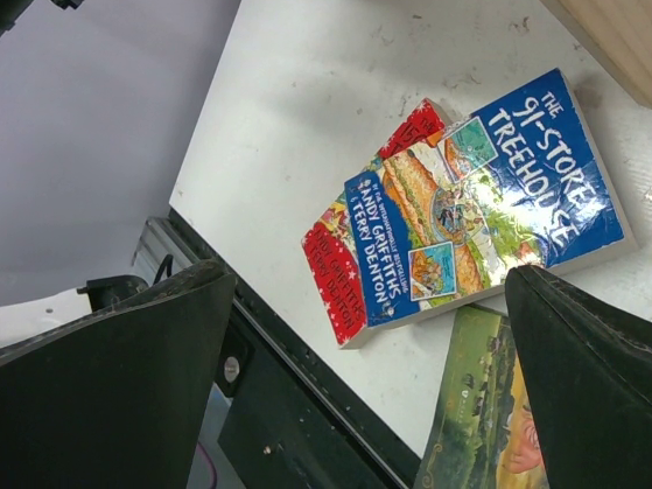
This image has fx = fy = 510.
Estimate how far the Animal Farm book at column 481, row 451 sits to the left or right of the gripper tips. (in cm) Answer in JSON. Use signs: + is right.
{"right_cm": 7.7}
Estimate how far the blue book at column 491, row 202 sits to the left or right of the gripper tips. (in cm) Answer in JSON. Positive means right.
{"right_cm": 8.3}
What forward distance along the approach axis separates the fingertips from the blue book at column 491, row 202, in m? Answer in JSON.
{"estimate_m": 0.148}
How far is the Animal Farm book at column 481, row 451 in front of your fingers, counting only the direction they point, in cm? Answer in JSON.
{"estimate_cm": 1.5}
